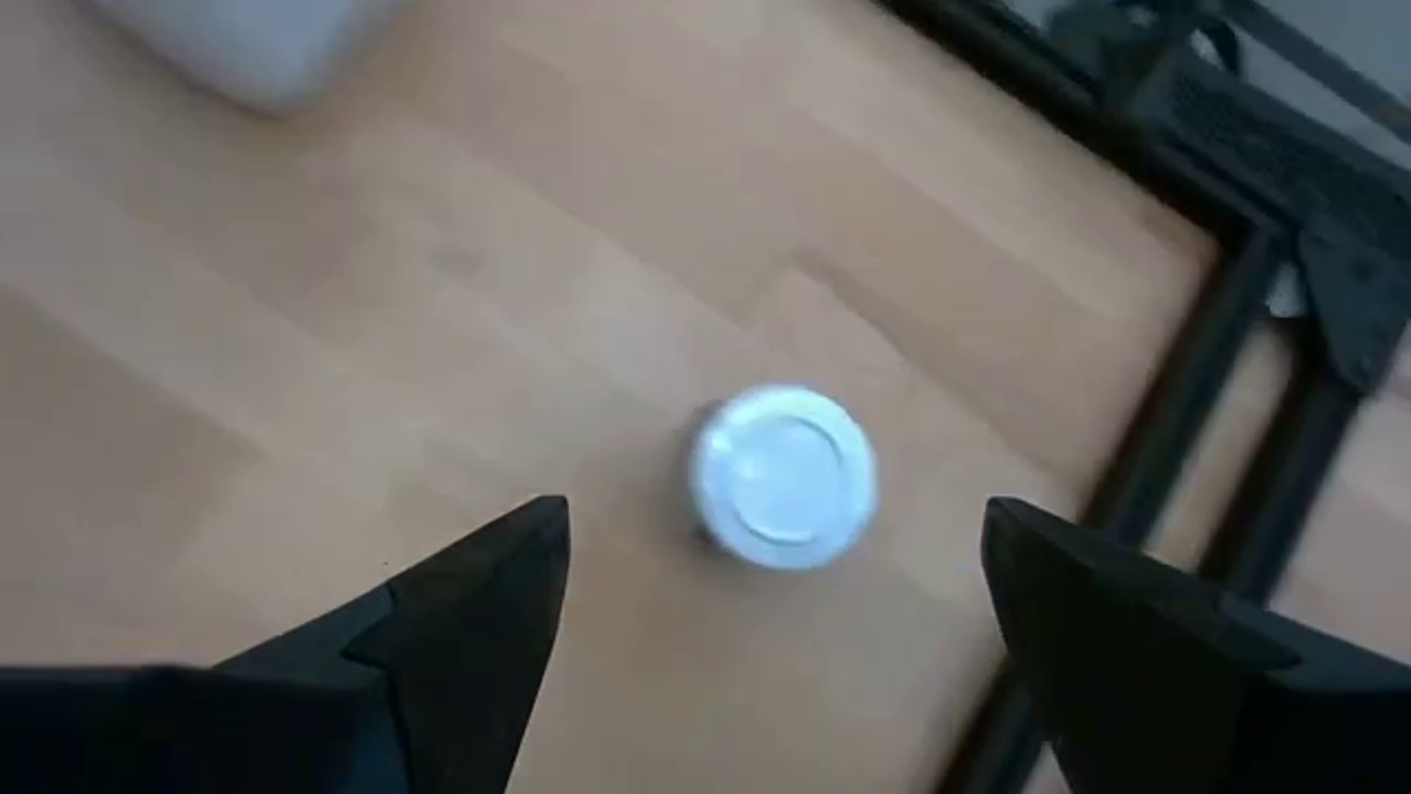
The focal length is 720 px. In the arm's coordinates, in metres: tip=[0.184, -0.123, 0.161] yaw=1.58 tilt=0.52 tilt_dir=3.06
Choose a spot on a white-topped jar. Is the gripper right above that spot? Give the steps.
White-topped jar: at (785, 477)
Where the gripper would land: (739, 520)
Error right in the image ≈ 0.011 m
Error up in the image ≈ 0.011 m
Image right, in the arm's axes = (cos(yaw), sin(yaw)) = (cos(1.58), sin(1.58)) = (-0.009, 1.000)
Image up, in the arm's axes = (-sin(yaw), cos(yaw)) = (-1.000, -0.009)
Move = error right × image right + error up × image up = 0.011 × (-0.009, 1.000) + 0.011 × (-1.000, -0.009) = (-0.011, 0.011) m
Target = tip + move = (0.184, -0.123) + (-0.011, 0.011) = (0.173, -0.112) m
Distance to move = √((-0.011)² + 0.011²) = 0.016 m
Lined up (within 0.02 m)? 0.016 < 0.02, so yes
